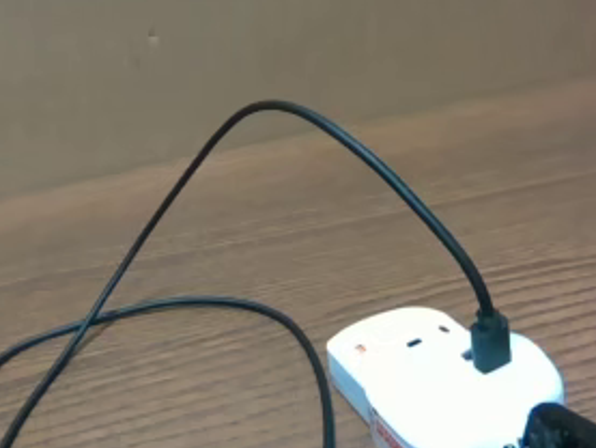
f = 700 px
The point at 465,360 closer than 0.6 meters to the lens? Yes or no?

Yes

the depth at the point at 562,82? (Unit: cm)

67.6 centimeters

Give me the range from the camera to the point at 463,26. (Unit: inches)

25.0 inches

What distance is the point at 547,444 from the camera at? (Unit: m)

0.097 meters

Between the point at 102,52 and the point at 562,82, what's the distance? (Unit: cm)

41.8 centimeters

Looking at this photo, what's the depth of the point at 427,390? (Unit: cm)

28.4 centimeters

